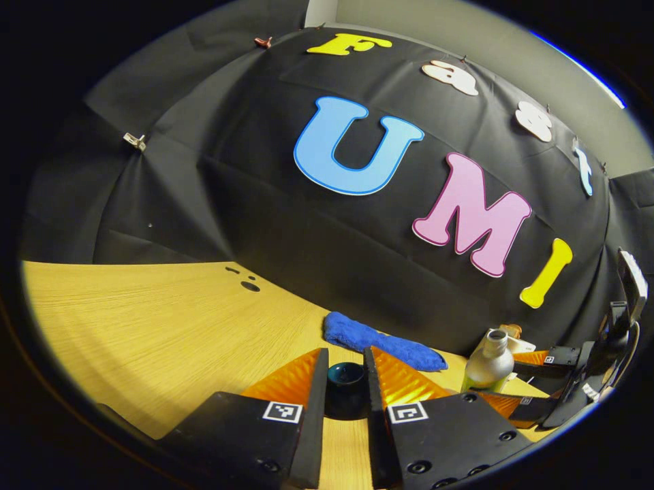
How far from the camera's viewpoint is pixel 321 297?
0.683m

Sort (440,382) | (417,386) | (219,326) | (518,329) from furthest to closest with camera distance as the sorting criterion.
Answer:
(518,329) > (440,382) > (219,326) > (417,386)

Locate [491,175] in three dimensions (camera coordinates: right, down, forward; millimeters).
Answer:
(553, -279, 562)

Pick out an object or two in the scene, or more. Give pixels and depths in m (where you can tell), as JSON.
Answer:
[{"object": "blue cloth", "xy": [382, 342], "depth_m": 0.480}, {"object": "teacup lid", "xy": [345, 378], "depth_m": 0.111}, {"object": "bottle", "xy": [488, 363]}]

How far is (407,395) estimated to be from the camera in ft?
0.239

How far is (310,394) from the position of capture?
3.10 inches

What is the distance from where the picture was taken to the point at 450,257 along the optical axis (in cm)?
59.4

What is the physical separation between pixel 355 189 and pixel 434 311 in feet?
1.634

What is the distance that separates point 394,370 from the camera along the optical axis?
0.331ft

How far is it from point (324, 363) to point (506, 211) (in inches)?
30.58

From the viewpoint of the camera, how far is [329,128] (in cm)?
60.1

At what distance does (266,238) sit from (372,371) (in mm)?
638

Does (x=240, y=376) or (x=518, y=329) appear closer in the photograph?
(x=240, y=376)

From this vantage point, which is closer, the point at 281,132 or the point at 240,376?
the point at 240,376

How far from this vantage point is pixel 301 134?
60.6 centimetres

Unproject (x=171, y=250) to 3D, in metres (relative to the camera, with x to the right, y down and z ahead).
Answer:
(-0.546, 0.015, 0.624)

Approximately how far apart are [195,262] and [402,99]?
3.247 ft

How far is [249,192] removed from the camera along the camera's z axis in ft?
2.144
